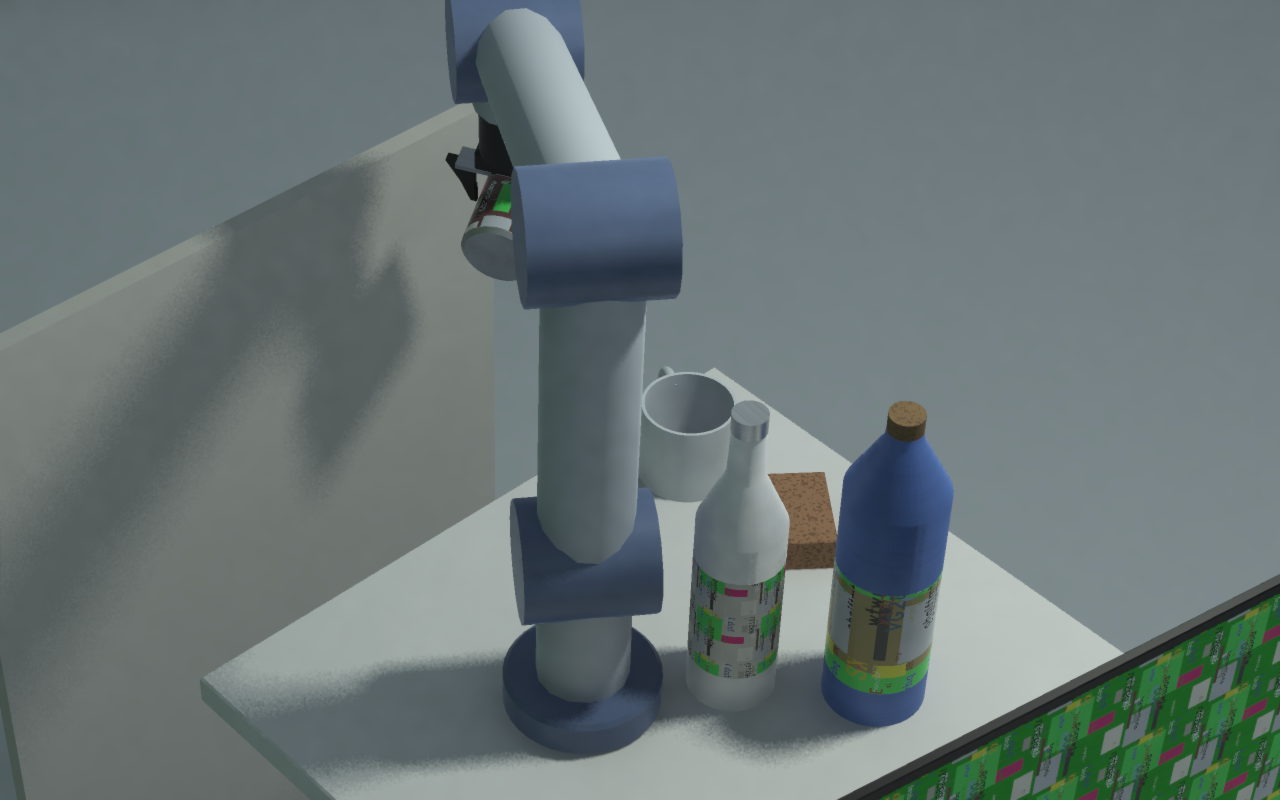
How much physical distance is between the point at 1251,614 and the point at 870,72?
2.72m

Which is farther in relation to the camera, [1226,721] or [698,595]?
[698,595]

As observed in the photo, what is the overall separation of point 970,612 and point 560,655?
39.3 cm

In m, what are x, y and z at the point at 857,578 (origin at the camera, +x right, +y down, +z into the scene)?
(0.174, 0.143, 2.185)

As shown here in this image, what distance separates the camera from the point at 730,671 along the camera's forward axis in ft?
7.42

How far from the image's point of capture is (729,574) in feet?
7.18

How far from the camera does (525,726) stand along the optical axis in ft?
7.40

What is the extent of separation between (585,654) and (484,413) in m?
0.81

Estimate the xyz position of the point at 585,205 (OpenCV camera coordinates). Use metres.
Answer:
(-0.038, -0.136, 1.915)

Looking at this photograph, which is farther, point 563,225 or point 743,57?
point 743,57

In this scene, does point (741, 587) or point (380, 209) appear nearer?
point (741, 587)

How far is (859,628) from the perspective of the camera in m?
2.22

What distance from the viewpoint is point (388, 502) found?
9.671 ft

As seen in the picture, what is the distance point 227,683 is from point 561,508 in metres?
0.38

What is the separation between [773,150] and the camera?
4.28m

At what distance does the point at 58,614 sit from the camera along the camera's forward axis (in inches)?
104.70

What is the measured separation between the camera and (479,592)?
2.39m
